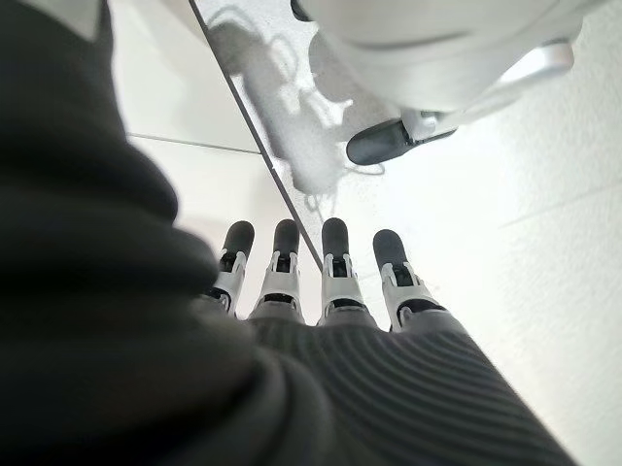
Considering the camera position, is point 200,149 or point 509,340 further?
point 509,340

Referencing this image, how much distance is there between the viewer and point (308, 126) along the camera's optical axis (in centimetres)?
51.0

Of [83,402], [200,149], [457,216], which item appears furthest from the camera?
[457,216]

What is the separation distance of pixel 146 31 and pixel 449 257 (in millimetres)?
526

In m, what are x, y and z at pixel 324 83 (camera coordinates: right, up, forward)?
(0.063, 0.257, 0.489)

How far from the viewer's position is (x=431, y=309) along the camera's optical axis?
0.086 m

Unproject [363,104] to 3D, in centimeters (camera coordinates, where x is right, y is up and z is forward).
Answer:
(12.6, 21.3, 47.2)

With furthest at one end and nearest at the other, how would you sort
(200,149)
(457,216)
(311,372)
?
(457,216)
(200,149)
(311,372)

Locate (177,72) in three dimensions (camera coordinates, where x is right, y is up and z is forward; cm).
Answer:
(-13.6, 20.2, 35.8)

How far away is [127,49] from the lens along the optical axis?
0.944ft

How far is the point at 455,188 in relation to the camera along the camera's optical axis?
1.483ft

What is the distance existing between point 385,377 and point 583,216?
0.547 metres

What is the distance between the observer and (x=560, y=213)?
0.419m

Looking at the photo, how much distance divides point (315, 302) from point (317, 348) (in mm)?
340

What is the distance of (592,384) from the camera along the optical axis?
44.8cm

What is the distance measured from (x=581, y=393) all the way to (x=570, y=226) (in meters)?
0.282

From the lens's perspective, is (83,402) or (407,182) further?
(407,182)

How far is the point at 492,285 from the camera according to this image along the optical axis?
1.505ft

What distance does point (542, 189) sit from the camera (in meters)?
0.419

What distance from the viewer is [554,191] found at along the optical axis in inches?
16.38

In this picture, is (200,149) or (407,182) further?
(407,182)

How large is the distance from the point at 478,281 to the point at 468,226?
0.090 meters

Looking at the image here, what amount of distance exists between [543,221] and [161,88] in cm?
54.5
